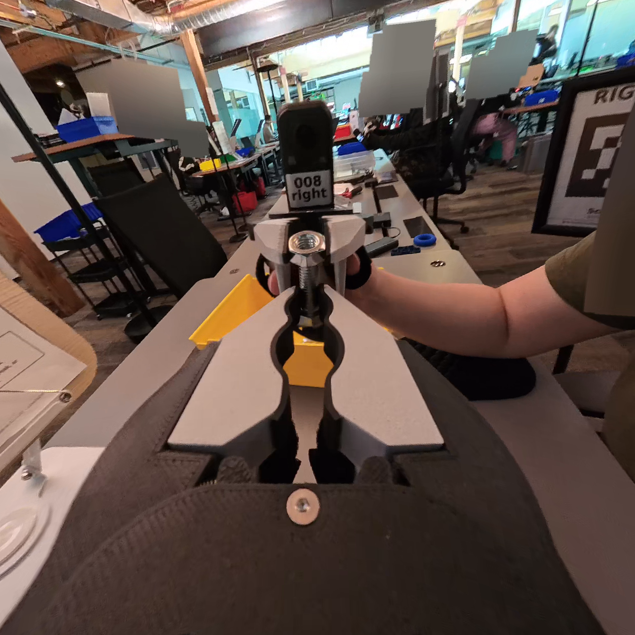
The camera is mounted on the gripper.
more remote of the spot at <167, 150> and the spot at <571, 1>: the spot at <571, 1>
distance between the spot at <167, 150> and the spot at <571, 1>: 647 cm
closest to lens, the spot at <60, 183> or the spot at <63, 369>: the spot at <63, 369>
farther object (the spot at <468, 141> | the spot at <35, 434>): the spot at <468, 141>
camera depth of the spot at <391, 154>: 208 cm
